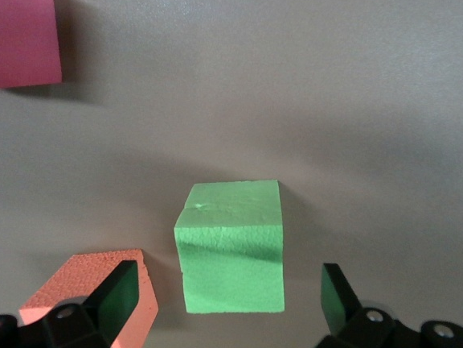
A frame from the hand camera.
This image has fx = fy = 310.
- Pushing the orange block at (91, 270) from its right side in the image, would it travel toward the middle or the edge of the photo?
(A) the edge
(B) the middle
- A
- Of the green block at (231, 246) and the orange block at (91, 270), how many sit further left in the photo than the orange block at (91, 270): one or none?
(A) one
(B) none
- B
